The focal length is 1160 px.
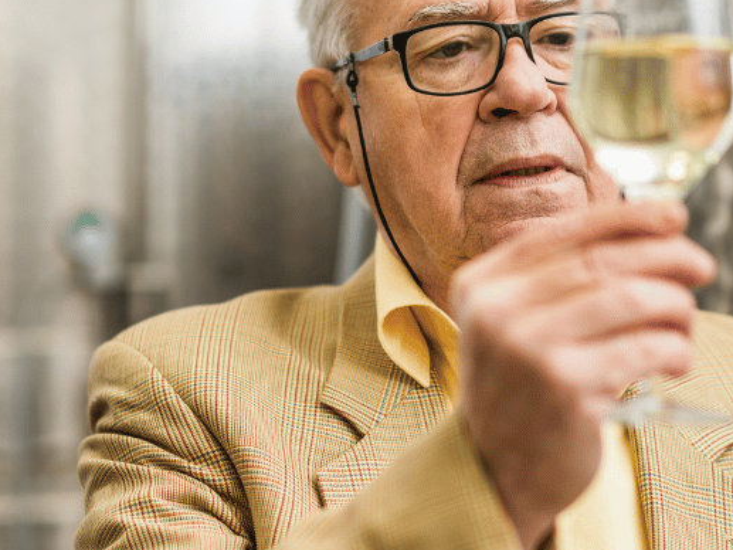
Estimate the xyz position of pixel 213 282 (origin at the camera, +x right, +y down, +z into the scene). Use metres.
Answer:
(-0.27, 0.01, 2.06)

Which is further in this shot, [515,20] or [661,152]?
[515,20]

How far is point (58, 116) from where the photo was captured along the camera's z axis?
2.23 m

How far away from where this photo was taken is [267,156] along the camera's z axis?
2.05 metres

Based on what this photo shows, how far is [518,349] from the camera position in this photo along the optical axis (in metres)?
0.59

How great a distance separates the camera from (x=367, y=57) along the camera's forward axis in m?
1.19

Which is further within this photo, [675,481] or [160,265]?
[160,265]

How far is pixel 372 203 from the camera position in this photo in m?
1.27

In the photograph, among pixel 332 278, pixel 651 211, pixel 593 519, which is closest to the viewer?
pixel 651 211

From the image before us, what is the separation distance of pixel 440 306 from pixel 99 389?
0.37 metres

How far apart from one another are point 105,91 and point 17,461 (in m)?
0.73

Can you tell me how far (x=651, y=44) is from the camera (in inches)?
24.5

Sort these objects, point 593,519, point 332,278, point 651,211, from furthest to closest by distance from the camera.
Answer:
point 332,278 → point 593,519 → point 651,211

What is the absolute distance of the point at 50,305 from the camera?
221 centimetres

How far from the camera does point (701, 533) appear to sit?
1.08 m

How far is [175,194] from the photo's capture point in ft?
7.02

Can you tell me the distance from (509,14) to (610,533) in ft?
1.64

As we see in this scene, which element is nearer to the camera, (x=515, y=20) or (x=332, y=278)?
(x=515, y=20)

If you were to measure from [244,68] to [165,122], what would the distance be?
0.66 ft

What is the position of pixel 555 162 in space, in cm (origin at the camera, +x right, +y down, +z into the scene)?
(17, -10, 107)

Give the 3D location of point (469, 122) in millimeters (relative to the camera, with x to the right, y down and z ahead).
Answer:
(98, -145, 1117)

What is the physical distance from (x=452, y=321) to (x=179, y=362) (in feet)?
0.92

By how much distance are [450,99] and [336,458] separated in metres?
0.36
